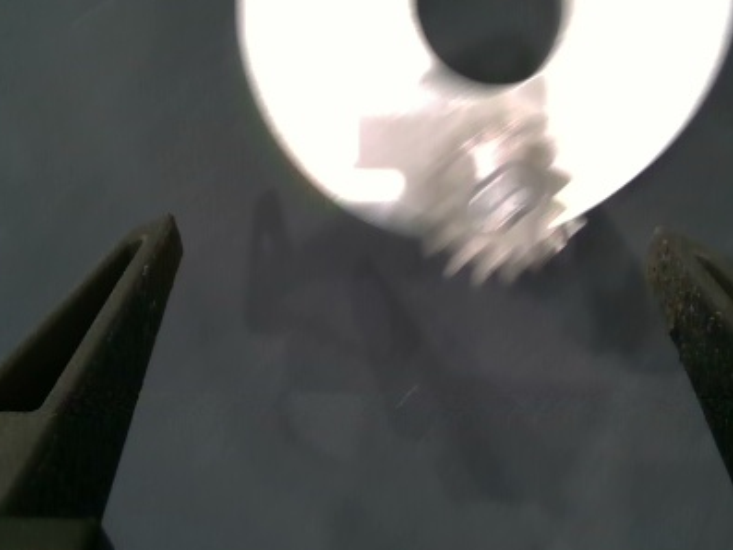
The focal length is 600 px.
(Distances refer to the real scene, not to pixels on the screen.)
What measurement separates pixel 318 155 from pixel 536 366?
104 mm

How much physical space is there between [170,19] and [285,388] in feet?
0.420

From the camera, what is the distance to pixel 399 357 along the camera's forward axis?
21.0 centimetres

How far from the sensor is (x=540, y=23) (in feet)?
0.577

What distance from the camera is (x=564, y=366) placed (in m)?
0.209

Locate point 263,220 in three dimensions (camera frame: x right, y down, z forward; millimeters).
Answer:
(-34, -18, 199)

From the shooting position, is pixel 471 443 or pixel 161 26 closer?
pixel 161 26

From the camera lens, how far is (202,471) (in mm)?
226

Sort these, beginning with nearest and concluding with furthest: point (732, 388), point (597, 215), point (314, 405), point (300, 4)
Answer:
1. point (732, 388)
2. point (300, 4)
3. point (597, 215)
4. point (314, 405)

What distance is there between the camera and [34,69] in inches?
7.40

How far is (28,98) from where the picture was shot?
191mm

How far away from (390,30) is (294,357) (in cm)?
11.2

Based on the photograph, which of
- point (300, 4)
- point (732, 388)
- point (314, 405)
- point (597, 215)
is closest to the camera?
point (732, 388)

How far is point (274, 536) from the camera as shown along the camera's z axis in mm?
232

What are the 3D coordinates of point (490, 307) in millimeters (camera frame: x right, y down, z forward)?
(42, 11, 204)

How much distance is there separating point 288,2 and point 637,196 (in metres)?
0.124

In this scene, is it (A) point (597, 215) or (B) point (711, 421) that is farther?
(A) point (597, 215)

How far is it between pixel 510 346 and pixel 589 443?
4.8 centimetres

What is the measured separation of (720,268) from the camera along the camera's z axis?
0.108 meters

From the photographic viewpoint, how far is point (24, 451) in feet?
0.232

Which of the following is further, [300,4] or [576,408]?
[576,408]

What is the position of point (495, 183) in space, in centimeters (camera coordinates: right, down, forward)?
(4.0, -2.8, 18.5)

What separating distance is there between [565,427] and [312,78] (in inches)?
5.81
